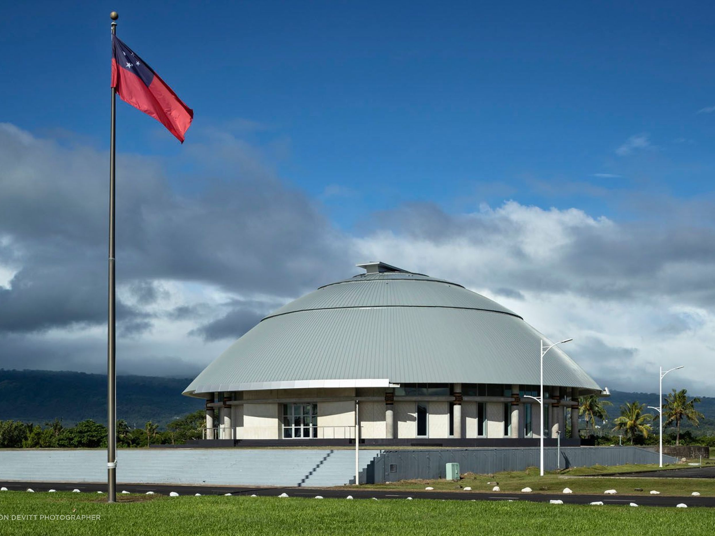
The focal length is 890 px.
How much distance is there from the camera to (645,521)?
1986 cm

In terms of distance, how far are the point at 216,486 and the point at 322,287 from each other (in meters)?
36.2

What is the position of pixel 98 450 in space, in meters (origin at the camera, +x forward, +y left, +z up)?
(54.63, 15.92, -11.26)

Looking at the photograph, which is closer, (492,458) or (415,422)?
(492,458)

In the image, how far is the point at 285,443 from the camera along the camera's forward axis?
2388 inches

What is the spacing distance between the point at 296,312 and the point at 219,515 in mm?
49067

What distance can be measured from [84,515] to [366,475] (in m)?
22.8

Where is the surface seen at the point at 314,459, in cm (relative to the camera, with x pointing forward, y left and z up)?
(4497, 217, -973)

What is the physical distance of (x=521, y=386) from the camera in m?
62.8

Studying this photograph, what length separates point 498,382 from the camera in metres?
59.5

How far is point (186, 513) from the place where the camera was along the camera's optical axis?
70.6ft

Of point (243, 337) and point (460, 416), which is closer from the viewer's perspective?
point (460, 416)

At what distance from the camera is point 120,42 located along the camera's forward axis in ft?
86.7

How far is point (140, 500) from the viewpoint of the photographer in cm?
2539

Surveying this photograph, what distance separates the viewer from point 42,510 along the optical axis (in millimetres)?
22141

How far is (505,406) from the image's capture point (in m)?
63.6

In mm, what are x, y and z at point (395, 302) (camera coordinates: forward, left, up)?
(67369, -2894, -2647)

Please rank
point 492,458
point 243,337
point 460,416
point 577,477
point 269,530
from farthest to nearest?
point 243,337 > point 460,416 > point 492,458 > point 577,477 > point 269,530

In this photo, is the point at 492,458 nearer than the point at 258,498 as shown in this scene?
No

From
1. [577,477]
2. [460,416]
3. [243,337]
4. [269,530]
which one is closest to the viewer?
[269,530]

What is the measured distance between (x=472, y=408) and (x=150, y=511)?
42.6m

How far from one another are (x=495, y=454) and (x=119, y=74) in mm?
33366

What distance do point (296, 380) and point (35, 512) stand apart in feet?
126
